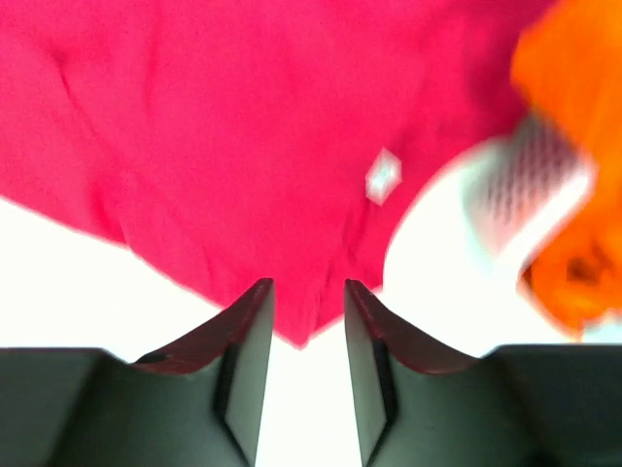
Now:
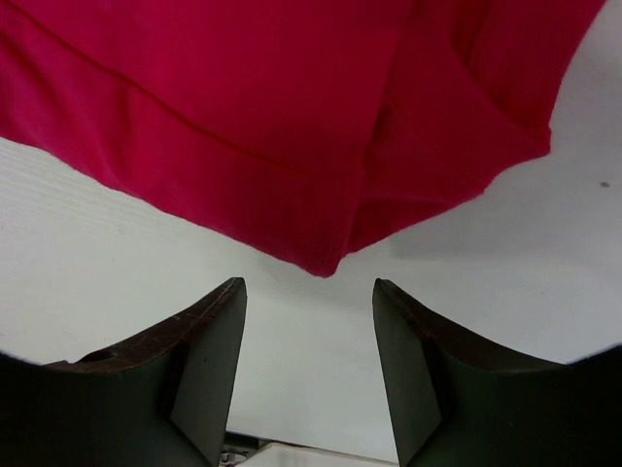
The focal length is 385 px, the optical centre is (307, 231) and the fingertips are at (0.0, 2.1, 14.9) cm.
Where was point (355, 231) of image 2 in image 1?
[318, 320]
